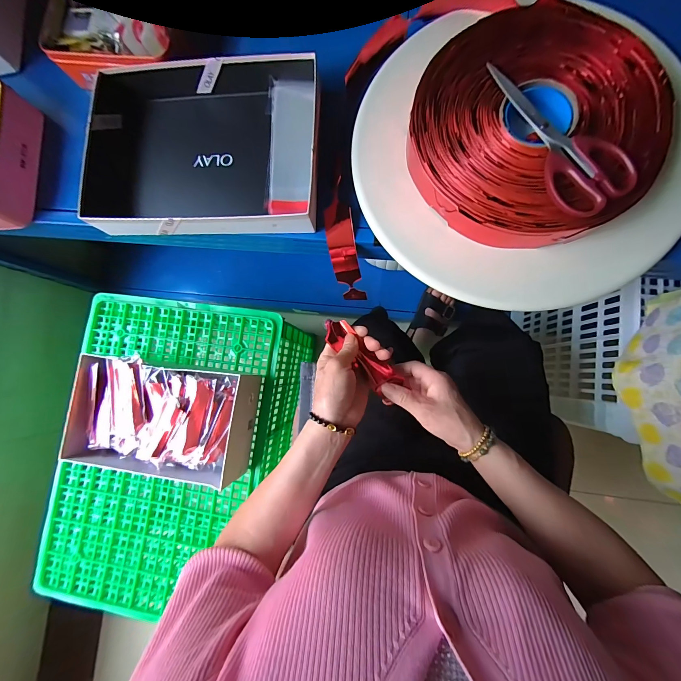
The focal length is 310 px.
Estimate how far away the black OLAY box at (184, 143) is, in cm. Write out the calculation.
Edge pixels: (85, 143), (317, 143)
True span ≈ 32.2 cm
Apparent span = 317 - 85 = 232 px
Depth = focal length · true span / apparent span = 310 · 32.2 / 232 = 43.0 cm
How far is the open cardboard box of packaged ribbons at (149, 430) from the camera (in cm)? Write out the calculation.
Edge pixels: (68, 406), (252, 436)
True span ≈ 36.7 cm
Apparent span = √((252 - 68)² + (436 - 406)²) = 186 px
Depth = focal length · true span / apparent span = 310 · 36.7 / 186 = 61.2 cm
